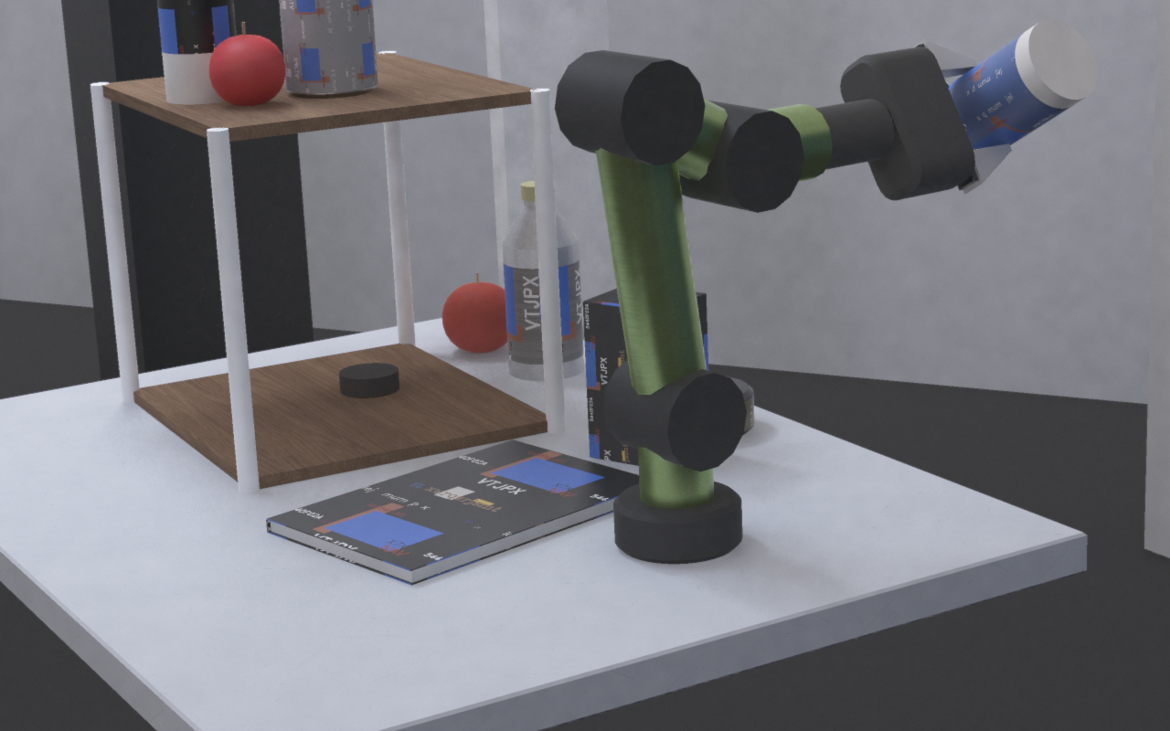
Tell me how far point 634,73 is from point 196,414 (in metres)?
0.639

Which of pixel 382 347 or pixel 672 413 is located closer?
pixel 672 413

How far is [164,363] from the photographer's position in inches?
148.03

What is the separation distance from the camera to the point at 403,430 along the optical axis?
1.850 metres

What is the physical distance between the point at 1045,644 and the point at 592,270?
2.905 feet

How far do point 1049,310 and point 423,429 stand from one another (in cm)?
290.9

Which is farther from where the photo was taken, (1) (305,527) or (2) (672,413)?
(1) (305,527)

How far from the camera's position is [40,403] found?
79.26 inches

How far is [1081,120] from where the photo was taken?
4.421 metres

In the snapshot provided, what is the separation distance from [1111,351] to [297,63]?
3.017 m

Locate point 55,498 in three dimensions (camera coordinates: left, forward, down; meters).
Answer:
(0.412, 1.752, 0.103)

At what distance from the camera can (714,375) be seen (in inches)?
60.36

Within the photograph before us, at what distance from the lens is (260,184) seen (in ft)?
12.409

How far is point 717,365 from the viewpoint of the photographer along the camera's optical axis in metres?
4.918

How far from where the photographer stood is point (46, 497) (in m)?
1.755

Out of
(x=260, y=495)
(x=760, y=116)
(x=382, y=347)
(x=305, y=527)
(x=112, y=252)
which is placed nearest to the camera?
(x=760, y=116)

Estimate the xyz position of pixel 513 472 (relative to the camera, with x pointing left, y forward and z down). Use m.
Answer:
(0.055, 1.728, 0.082)
